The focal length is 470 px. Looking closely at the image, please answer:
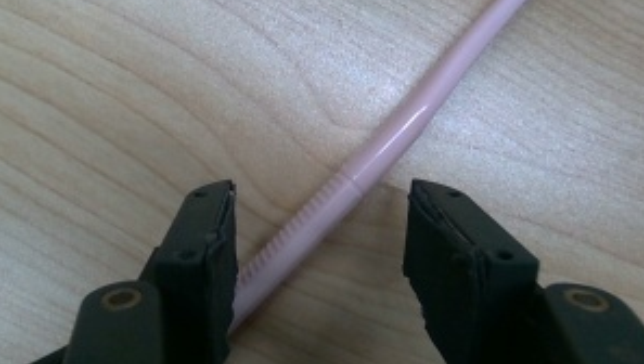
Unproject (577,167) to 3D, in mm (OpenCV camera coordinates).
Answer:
(62, -3, 120)

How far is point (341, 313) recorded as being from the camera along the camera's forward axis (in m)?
0.12

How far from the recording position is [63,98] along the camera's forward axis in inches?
4.54

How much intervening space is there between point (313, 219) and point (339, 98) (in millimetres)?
31

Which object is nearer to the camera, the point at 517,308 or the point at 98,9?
the point at 517,308

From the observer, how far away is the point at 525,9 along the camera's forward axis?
0.12 metres

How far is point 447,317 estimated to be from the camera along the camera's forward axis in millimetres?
80

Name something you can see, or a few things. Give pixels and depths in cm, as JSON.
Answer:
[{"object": "handle", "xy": [413, 126], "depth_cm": 11.8}]

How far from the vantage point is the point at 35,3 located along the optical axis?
0.11 metres

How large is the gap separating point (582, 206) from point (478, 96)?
37mm

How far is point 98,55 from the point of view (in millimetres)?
115

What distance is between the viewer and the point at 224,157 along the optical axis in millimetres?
117

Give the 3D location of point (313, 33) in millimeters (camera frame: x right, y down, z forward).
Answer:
(-2, -37, 117)

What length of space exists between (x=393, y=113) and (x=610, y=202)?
0.187ft

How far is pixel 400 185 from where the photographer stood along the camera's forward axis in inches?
4.68

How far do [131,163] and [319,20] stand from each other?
0.195 ft
